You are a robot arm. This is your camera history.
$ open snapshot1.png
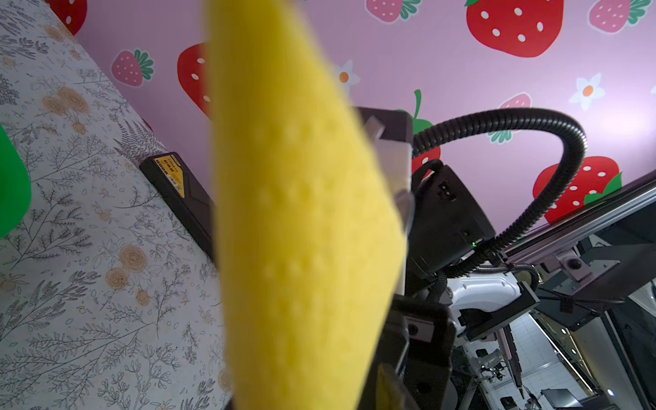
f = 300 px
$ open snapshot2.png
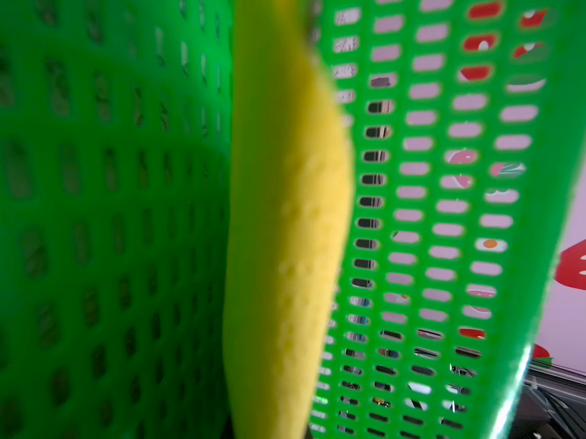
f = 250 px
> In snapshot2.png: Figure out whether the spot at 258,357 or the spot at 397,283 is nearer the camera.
spot at 258,357
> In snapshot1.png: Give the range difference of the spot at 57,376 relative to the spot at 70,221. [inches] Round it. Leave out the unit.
-3
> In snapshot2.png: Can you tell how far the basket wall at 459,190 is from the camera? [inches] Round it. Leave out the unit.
3
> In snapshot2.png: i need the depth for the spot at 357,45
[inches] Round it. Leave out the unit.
3
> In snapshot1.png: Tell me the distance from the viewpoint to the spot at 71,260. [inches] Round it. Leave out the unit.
13
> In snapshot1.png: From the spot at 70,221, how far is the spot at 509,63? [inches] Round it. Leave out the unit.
29
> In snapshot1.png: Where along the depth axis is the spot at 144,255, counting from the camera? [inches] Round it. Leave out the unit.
17
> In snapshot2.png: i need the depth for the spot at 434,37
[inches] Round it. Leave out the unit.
3
